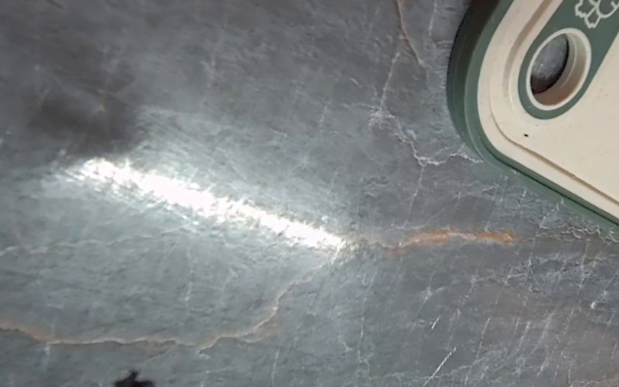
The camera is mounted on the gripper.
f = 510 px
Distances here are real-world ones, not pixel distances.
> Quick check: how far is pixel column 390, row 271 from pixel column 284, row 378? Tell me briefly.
They're about 5.1 cm apart.
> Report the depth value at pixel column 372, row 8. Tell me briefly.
Around 13.7 cm.
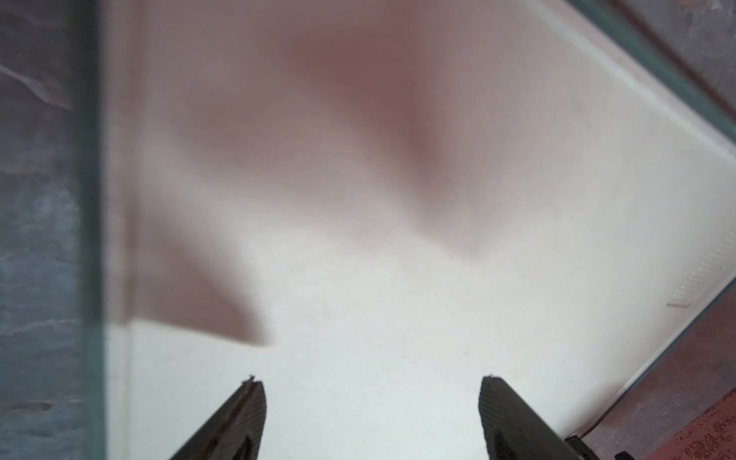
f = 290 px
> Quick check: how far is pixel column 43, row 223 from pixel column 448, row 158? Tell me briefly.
They're about 11.6 cm apart.
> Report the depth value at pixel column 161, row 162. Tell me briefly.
Around 7.9 cm.
